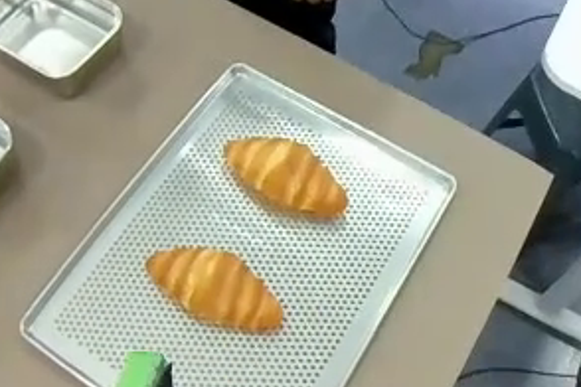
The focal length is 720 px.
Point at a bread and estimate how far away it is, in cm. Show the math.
Position in the image: (208, 283)
Edges: (176, 249), (258, 331)
Size in pixels = √((258 - 176)² + (331 - 249)²) = 116 px
True size ≈ 11.5 cm
Depth = focal length · true size / size in pixels = 720 · 11.5 / 116 = 71.4 cm
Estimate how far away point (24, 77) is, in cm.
80.6
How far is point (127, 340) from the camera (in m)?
0.669
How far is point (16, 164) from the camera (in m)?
0.748
